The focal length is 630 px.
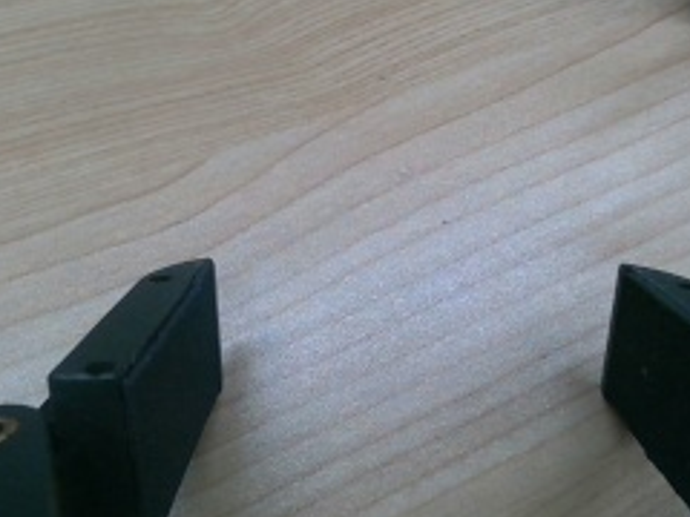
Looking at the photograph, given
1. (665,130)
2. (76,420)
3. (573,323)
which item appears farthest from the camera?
(665,130)

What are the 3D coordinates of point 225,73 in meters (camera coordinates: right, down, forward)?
(-0.028, -0.044, 0.150)

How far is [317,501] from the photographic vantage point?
0.337ft

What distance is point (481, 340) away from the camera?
11.6cm

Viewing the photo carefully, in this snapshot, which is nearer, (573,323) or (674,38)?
(573,323)

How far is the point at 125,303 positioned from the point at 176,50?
0.093 meters

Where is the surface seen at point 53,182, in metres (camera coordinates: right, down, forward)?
(-0.062, -0.016, 0.135)

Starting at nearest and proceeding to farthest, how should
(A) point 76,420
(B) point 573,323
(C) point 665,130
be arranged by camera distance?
(A) point 76,420, (B) point 573,323, (C) point 665,130

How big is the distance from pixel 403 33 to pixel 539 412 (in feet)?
0.319

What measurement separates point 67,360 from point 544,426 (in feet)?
0.258

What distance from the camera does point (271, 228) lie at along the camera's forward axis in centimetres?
12.9

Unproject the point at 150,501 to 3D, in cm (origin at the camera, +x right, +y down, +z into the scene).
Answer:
(-2.2, 2.7, 7.0)

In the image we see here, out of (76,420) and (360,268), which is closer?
(76,420)

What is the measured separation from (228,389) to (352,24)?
9.6 centimetres

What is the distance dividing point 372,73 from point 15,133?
0.082m

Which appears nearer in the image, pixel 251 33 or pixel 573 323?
pixel 573 323

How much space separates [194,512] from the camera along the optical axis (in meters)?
0.102

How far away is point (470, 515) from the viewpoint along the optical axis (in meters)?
0.101

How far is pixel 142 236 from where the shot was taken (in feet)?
0.419

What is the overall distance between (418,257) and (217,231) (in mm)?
41

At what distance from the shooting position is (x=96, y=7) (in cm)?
16.1

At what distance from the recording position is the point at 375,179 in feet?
0.440

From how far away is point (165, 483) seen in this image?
0.074 metres
